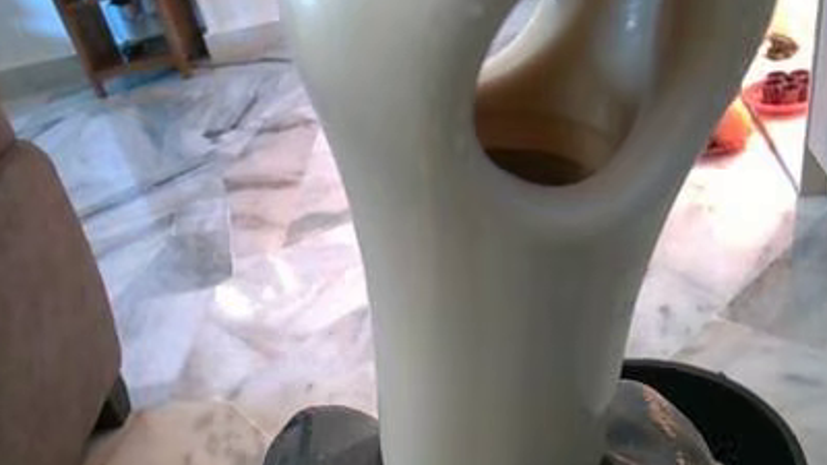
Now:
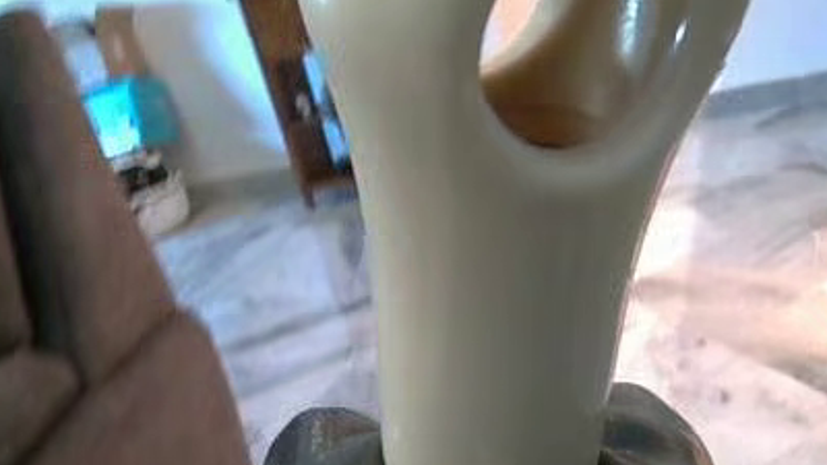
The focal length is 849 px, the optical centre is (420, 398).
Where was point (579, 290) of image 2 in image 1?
on the gripper
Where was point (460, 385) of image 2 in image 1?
moved
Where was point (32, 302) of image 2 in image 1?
out of view
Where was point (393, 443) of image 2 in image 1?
on the gripper
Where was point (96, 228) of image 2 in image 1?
out of view
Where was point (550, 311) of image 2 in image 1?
on the gripper
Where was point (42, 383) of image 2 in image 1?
out of view
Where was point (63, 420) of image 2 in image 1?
out of view
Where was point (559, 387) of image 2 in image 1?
on the gripper
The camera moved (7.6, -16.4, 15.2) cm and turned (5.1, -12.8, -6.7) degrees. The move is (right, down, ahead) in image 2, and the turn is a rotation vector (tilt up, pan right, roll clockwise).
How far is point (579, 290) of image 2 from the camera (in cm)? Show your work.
In image 1: it moves with the camera, so can't triangulate
Depth by eye ~ 6.7 cm
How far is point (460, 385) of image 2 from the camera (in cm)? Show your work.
In image 1: it moved, so can't triangulate
Depth by eye ~ 7.0 cm
